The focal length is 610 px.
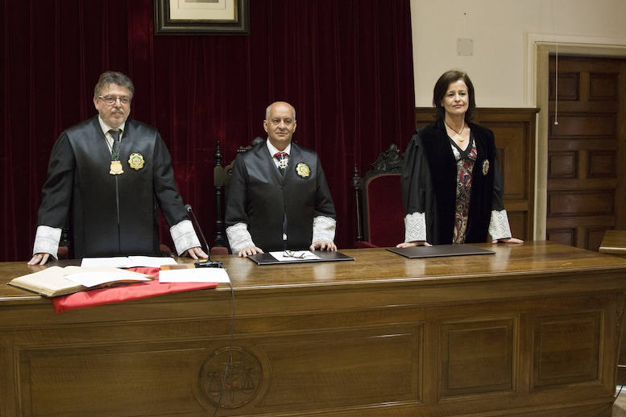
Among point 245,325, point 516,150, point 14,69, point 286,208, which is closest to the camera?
point 245,325

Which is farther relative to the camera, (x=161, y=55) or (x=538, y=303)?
(x=161, y=55)

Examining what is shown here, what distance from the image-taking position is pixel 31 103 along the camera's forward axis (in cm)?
372

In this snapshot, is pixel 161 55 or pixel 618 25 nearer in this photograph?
pixel 161 55

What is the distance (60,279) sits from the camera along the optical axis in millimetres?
2048

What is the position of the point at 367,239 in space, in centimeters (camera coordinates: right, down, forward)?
(34, 19, 380)

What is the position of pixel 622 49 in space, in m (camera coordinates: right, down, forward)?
(2.46, -1.27, 4.84)

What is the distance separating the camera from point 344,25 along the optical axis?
4.14 m

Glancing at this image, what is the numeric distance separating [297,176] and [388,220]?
96 centimetres

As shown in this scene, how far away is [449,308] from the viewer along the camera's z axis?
7.52 feet

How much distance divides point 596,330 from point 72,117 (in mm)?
3174

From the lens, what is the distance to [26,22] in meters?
3.72

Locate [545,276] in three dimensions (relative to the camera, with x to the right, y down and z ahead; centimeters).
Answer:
(90, 26, 236)

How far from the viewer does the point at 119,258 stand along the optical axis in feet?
8.28

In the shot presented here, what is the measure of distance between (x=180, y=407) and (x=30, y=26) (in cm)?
275

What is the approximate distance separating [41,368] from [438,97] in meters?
2.09

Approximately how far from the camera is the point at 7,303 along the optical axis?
1.92 meters

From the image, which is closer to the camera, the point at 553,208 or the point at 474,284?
the point at 474,284

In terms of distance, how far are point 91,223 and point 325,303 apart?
132 cm

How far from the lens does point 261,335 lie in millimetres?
2125

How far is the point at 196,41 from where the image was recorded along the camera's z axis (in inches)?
154

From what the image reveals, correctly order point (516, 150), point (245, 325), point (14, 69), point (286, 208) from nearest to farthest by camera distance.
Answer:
point (245, 325) → point (286, 208) → point (14, 69) → point (516, 150)

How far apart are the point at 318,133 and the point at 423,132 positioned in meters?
1.25
